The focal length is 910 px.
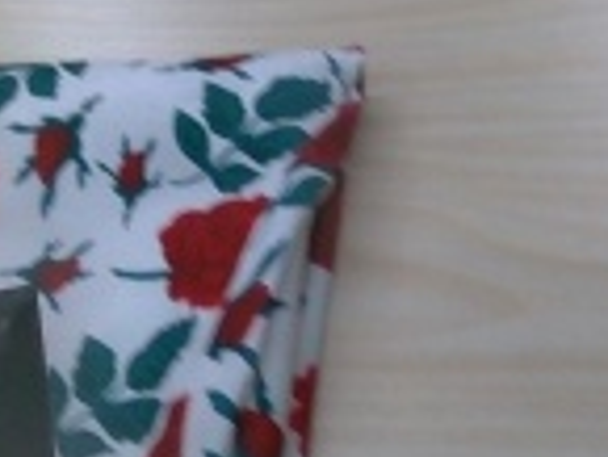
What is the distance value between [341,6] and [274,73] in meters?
0.066

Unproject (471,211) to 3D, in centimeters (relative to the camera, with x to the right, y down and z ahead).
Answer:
(4.2, -0.4, 22.4)

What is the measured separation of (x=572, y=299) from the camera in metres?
0.202

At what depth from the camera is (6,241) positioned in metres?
0.237

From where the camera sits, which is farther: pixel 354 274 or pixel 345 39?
pixel 345 39

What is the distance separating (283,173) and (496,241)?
0.053 meters

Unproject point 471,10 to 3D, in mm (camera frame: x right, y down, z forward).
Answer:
(51, -66, 277)

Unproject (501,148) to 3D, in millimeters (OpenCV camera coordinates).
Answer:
(52, -21, 237)

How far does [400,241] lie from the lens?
223 mm

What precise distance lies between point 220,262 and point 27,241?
5.9 cm

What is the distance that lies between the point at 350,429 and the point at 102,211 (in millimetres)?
86

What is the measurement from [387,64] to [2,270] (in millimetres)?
121

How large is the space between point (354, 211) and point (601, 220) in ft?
0.199

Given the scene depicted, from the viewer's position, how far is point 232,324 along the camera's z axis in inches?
7.54

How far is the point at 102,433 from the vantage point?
0.192 metres

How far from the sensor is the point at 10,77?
0.850ft

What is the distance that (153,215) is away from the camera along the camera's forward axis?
0.226 m

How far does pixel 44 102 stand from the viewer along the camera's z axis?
0.814 ft

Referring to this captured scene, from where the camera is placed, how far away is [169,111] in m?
0.234
